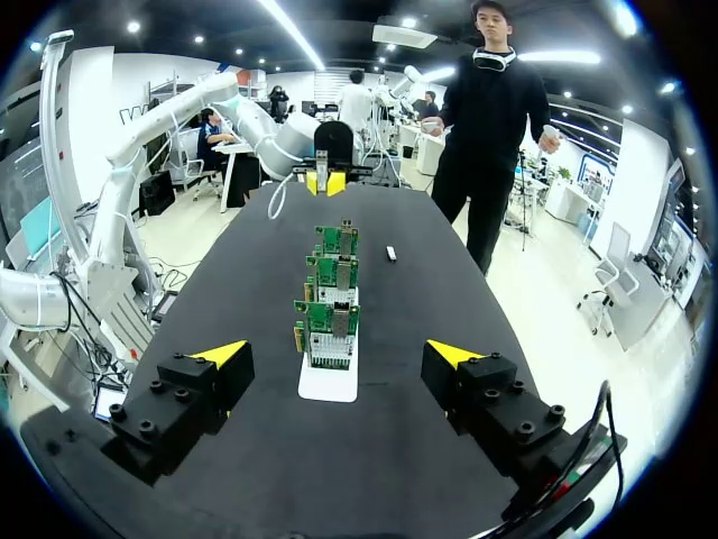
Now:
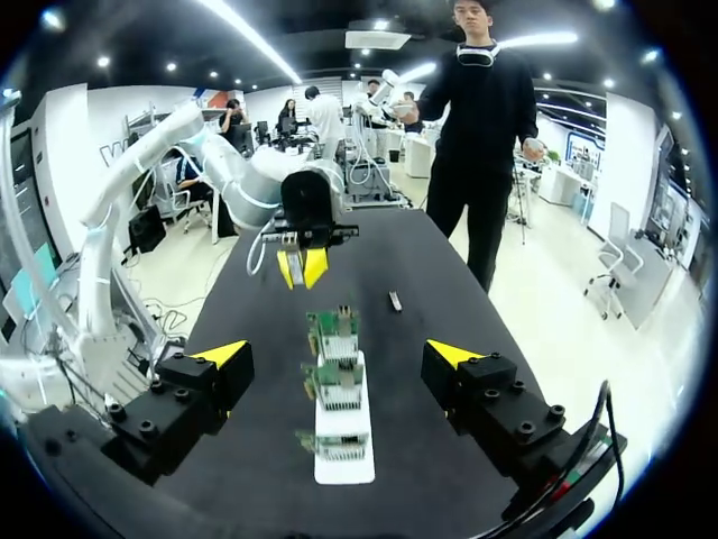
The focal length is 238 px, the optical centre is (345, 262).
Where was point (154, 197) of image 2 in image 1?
[167, 163]
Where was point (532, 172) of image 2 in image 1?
[540, 183]
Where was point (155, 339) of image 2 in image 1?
[155, 292]
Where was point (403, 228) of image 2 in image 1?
[408, 203]
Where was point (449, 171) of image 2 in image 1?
[456, 162]
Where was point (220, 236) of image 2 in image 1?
[229, 206]
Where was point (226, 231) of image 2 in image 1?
[235, 202]
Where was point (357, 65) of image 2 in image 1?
[381, 59]
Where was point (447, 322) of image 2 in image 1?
[438, 277]
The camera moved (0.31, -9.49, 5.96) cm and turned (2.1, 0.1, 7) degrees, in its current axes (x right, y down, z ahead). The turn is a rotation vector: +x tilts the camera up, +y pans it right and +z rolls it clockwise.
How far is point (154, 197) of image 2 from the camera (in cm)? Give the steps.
Match in image 1: (167, 163)
Lens distortion: too large to triangulate
Depth by eye ≈ 272.5 cm
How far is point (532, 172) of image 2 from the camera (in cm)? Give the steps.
Match in image 1: (540, 183)
Lens distortion: too large to triangulate
Depth by eye ≈ 203.0 cm
